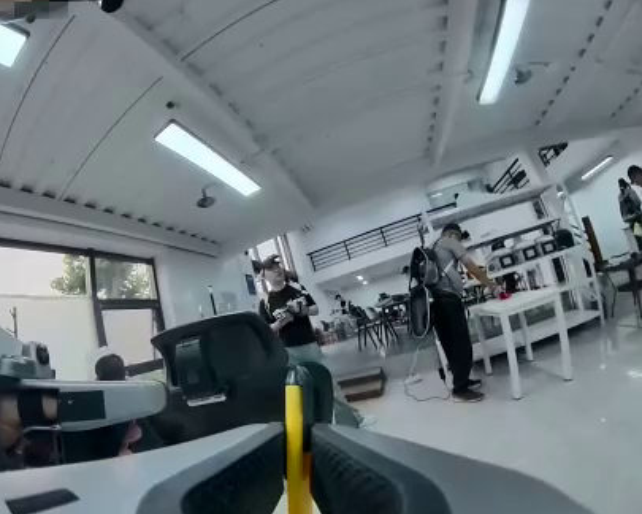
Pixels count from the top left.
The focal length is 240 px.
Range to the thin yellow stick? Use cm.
7 cm

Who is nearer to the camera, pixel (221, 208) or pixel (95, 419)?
pixel (95, 419)

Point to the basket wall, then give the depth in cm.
not found

